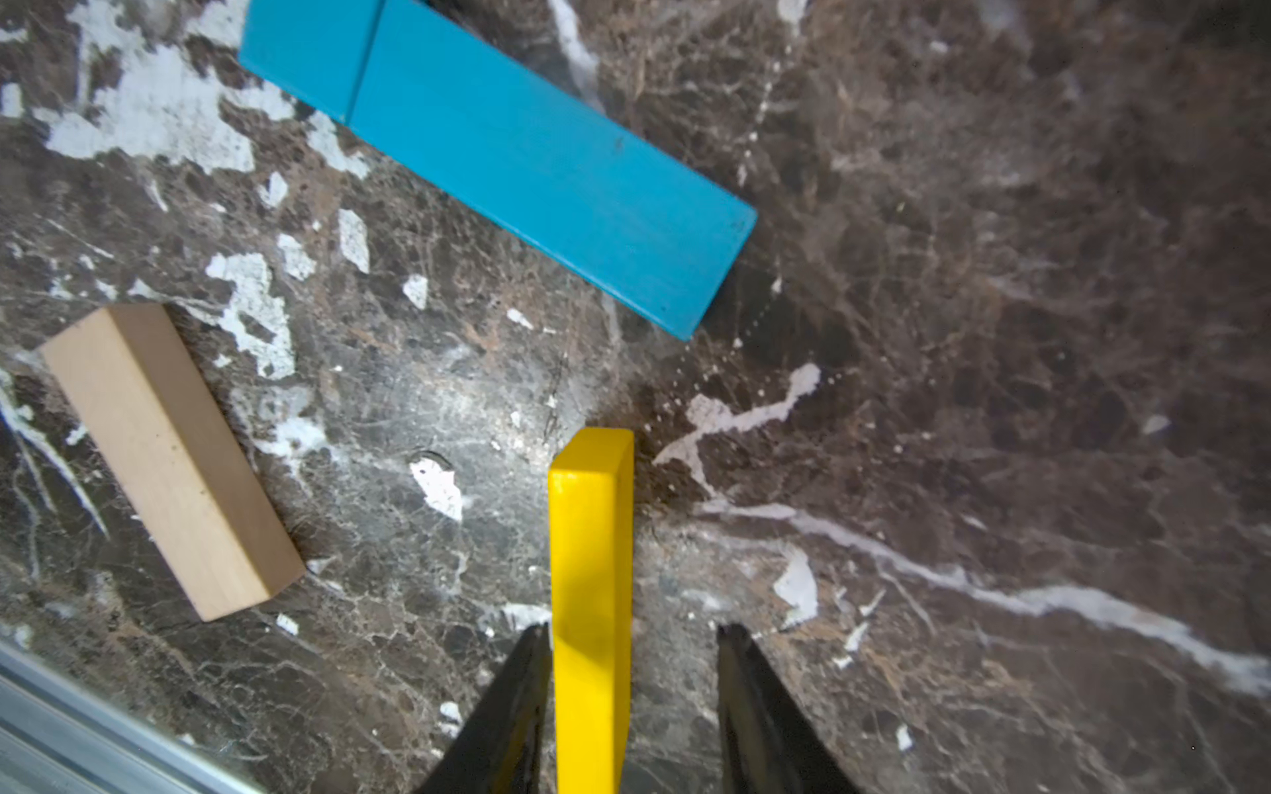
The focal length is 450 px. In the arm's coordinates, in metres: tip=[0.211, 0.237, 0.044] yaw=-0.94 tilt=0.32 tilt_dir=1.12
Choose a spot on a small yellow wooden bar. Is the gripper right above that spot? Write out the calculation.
Small yellow wooden bar: at (591, 549)
Going straight down, the gripper lands at: (652, 561)
Error right in the picture: about -0.010 m
Error up in the picture: about 0.020 m
Picture right, in the arm's axes = (cos(yaw), sin(yaw)) = (cos(-0.94), sin(-0.94)) = (0.590, -0.808)
Picture up, in the arm's axes = (-sin(yaw), cos(yaw)) = (0.808, 0.590)
Move = error right * picture right + error up * picture up = -0.010 * (0.590, -0.808) + 0.020 * (0.808, 0.590) = (0.010, 0.020) m
Target = tip + move = (0.211, 0.237) + (0.010, 0.020) = (0.221, 0.257) m
Distance to move = sqrt(0.010^2 + 0.020^2) = 0.022 m
Lined up (within 0.02 m)? 0.022 >= 0.02, so no
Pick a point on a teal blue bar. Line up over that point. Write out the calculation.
Teal blue bar: at (549, 179)
Going straight down, the gripper lands at: (652, 561)
Error right in the picture: about -0.022 m
Error up in the picture: about 0.093 m
Picture right, in the arm's axes = (cos(yaw), sin(yaw)) = (cos(-0.94), sin(-0.94)) = (0.590, -0.808)
Picture up, in the arm's axes = (-sin(yaw), cos(yaw)) = (0.808, 0.590)
Move = error right * picture right + error up * picture up = -0.022 * (0.590, -0.808) + 0.093 * (0.808, 0.590) = (0.062, 0.073) m
Target = tip + move = (0.211, 0.237) + (0.062, 0.073) = (0.273, 0.310) m
Distance to move = sqrt(0.062^2 + 0.073^2) = 0.096 m
Lined up to begin with (within 0.02 m)? 0.096 >= 0.02, so no
